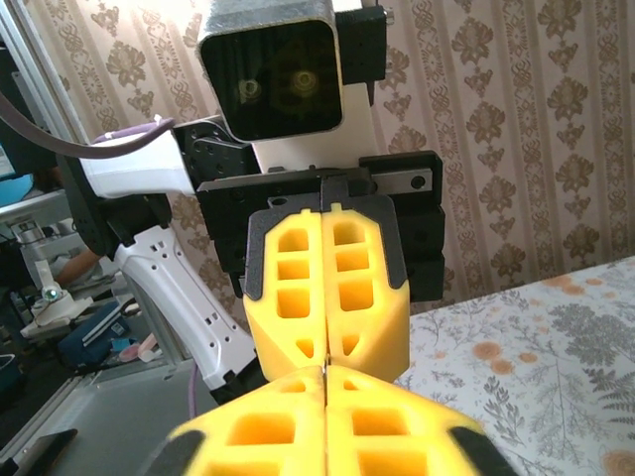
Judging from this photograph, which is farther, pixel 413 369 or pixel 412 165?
pixel 413 369

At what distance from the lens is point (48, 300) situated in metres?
1.168

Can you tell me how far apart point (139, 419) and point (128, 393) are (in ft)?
0.369

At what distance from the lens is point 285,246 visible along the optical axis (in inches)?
5.19

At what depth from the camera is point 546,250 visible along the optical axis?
753mm

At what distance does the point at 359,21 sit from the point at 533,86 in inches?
26.50

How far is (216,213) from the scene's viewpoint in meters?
0.159

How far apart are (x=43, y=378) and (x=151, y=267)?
76.2cm

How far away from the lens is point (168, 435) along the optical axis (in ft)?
1.982

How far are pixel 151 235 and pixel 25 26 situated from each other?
0.481m

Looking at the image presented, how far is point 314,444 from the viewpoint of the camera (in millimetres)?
60

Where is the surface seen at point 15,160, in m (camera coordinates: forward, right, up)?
(0.762, -0.607, 0.154)

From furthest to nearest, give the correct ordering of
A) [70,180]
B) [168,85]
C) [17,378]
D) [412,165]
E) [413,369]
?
[17,378] > [168,85] > [413,369] > [70,180] > [412,165]

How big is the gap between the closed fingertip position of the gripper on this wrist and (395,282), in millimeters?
38

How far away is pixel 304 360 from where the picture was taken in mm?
103

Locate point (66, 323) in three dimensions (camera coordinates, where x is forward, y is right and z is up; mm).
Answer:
(1140, -753, -256)

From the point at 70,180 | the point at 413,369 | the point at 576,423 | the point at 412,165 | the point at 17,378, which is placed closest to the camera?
the point at 412,165

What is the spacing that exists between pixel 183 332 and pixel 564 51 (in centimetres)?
73.0

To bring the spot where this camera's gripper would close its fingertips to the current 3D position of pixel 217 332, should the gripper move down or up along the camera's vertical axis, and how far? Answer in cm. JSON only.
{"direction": "down", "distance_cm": 7.3}

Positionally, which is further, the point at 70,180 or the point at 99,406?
the point at 99,406

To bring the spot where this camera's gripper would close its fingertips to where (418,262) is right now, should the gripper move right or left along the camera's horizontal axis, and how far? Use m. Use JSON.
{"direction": "right", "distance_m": 0.042}

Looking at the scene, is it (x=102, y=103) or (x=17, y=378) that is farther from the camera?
(x=17, y=378)

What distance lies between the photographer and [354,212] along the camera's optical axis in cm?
13.3

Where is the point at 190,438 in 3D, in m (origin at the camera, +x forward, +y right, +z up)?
(0.062, -0.021, -0.033)

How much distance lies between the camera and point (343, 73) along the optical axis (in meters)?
0.131

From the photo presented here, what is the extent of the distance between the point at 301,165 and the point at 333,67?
56mm

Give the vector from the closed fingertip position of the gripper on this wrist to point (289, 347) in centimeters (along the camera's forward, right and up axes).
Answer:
(1.3, -1.0, 0.6)
